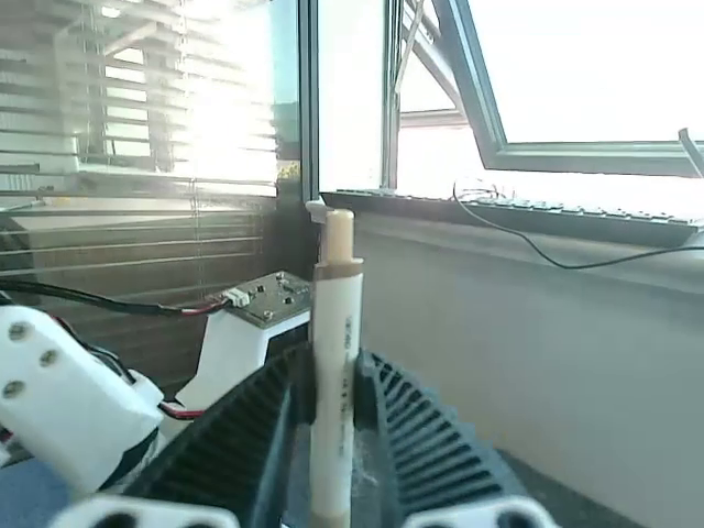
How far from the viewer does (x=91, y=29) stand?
57.4cm

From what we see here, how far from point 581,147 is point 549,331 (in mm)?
437

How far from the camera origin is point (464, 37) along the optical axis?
2.764 feet

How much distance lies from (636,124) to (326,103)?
470 millimetres

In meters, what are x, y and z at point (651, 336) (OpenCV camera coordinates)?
(0.256, 0.064, 0.444)

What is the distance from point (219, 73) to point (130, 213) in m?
0.220

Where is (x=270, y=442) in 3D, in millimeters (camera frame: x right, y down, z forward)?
(-18, 34, 94)

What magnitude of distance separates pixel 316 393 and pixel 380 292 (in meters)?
0.575

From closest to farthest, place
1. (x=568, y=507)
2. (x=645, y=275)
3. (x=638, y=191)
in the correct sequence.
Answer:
(x=645, y=275)
(x=568, y=507)
(x=638, y=191)

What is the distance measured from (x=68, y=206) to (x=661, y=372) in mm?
645

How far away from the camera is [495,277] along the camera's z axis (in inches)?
21.57

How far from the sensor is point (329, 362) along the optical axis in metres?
0.122

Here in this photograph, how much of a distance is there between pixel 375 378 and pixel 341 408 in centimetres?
1.7

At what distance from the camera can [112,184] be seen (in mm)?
599

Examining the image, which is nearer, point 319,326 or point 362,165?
point 319,326

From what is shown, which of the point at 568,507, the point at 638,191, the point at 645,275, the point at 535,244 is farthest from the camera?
the point at 638,191

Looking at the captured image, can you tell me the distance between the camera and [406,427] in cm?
9.8

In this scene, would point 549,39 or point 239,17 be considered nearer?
point 239,17

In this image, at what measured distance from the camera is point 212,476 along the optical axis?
0.276ft

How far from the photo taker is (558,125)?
842mm

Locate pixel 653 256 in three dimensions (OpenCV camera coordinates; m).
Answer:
(0.227, -0.006, 0.391)

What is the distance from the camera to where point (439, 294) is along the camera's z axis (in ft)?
2.021
